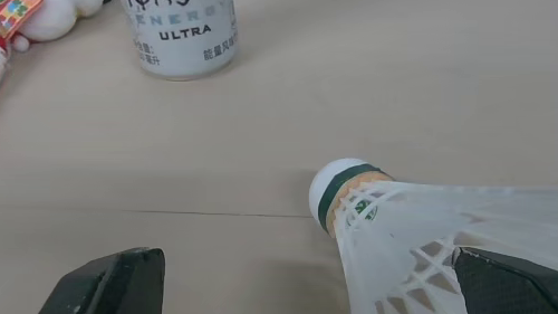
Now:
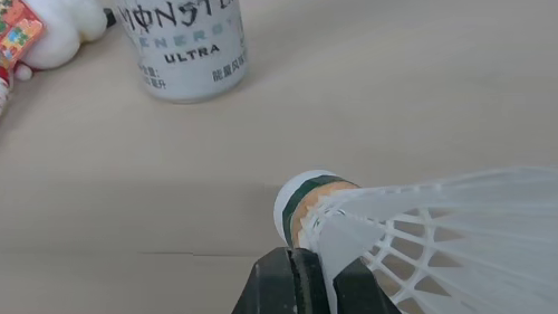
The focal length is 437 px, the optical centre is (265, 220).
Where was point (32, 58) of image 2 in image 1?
[30, 29]
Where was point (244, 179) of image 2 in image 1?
[229, 150]
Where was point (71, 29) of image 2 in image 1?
[69, 3]
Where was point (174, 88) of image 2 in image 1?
[167, 65]
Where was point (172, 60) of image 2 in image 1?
[166, 38]
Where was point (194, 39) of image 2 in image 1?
[188, 19]
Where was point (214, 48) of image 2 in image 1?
[206, 28]
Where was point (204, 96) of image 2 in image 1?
[195, 74]
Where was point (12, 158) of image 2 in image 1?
[10, 123]
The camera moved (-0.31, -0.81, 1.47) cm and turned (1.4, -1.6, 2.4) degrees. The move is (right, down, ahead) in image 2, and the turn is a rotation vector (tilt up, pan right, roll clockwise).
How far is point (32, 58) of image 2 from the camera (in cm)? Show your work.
Match in image 1: (30, 29)
Lens distortion: small
Without the rotation = (30, 29) rotated by (-1.4, 1.6, -2.4) degrees = (40, 54)
Disparity in x = 40 - 32 = 8 px, too small to triangulate
Depth ≈ 25.4 cm
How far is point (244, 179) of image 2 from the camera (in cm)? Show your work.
Match in image 1: (229, 150)
Lens distortion: small
Without the rotation = (229, 150) rotated by (-1.4, 1.6, -2.4) degrees = (239, 162)
Disparity in y = 162 - 179 = -17 px
Pixels from centre = 162 - 220 = -58 px
Depth = (focal length * move down - pixels from centre * move ahead) / disparity = (437 * (-0.81) - (-58) * 1.47) / (-17) = (-353.97 - (-85.26)) / (-17) = -268.71 / (-17) = 15.8 cm
